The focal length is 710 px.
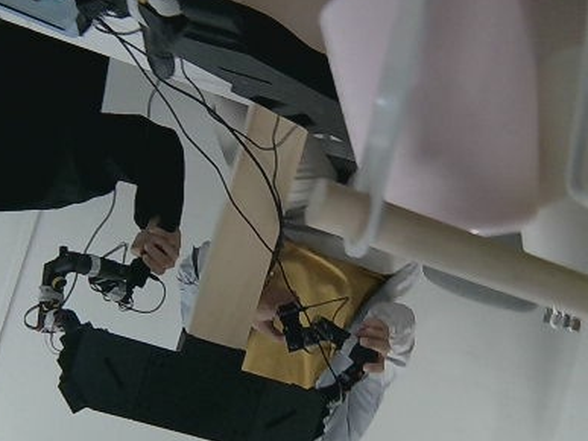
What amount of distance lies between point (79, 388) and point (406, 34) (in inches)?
39.01

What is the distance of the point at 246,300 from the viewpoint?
1130 millimetres

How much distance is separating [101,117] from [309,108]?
983 mm

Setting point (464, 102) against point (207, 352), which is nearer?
point (464, 102)

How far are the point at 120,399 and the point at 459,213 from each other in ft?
3.116

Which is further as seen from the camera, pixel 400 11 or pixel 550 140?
pixel 550 140

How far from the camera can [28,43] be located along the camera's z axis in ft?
4.704

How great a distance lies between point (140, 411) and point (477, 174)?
3.145ft

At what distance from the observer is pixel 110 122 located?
152.1 centimetres

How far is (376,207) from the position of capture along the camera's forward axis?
189 millimetres

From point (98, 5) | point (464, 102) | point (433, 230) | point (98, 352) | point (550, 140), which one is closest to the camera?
point (433, 230)

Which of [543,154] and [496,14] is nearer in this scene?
[496,14]

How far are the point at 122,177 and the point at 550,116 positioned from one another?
4.407 ft

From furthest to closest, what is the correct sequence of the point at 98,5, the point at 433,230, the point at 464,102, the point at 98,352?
the point at 98,352, the point at 98,5, the point at 464,102, the point at 433,230

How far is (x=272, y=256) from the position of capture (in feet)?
3.733

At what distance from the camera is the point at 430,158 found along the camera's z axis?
230mm

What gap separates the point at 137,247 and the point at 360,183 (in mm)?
1121

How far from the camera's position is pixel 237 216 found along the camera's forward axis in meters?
1.130

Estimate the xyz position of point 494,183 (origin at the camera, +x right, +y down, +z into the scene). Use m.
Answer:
(0.065, -0.012, 0.231)

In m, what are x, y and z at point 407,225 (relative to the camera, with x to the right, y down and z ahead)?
(0.031, 0.002, 0.194)

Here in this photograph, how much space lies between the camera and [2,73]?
1408mm

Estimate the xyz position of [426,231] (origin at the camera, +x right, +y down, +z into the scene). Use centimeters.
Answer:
(3.7, 0.3, 19.6)

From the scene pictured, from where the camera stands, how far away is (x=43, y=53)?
144.7 cm
